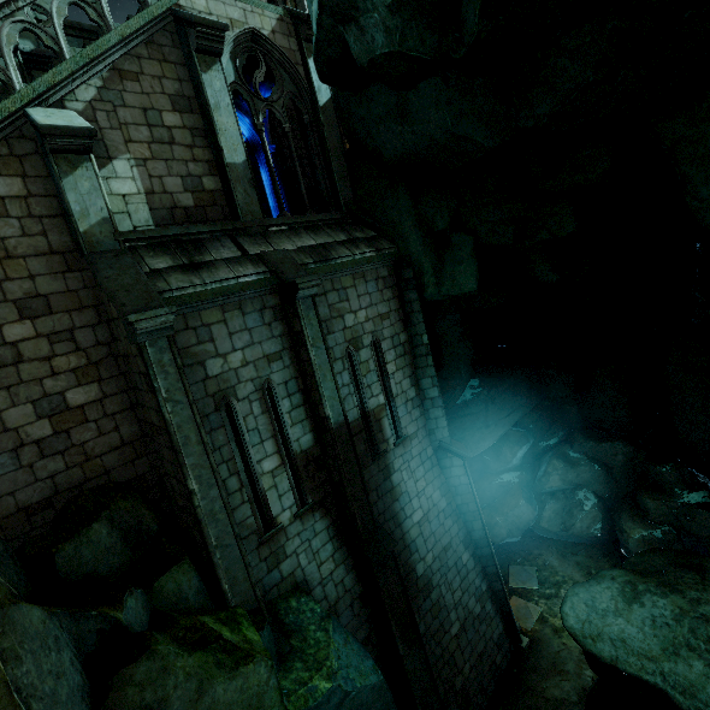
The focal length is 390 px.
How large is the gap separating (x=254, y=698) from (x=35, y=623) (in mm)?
2847

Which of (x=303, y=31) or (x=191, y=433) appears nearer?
(x=191, y=433)

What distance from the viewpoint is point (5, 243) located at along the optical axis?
20.5ft

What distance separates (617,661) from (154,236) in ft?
40.4

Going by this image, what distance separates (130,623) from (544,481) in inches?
667

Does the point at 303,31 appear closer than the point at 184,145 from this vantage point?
No

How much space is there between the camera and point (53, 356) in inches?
262

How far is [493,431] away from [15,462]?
1493 centimetres

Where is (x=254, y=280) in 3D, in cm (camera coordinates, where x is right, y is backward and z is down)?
(-206, -789, -153)

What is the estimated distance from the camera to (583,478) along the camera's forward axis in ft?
55.7

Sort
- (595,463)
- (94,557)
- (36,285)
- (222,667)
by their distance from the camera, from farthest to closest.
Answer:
(595,463) → (36,285) → (94,557) → (222,667)

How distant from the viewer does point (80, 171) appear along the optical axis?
6.59m

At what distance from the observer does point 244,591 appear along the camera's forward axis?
7266mm

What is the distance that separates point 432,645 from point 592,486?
10.5 meters

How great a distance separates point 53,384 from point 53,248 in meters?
2.36

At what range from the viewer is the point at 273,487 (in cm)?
832

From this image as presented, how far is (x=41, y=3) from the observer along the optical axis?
21.4 ft

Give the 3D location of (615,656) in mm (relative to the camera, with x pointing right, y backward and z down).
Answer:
(5191, -7827, 5993)

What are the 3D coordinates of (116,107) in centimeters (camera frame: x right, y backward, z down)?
(-462, -734, -479)

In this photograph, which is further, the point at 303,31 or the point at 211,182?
the point at 303,31

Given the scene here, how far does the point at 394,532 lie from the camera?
34.7 ft

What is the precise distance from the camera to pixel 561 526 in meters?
17.3

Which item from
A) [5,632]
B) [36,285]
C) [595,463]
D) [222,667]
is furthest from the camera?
[595,463]
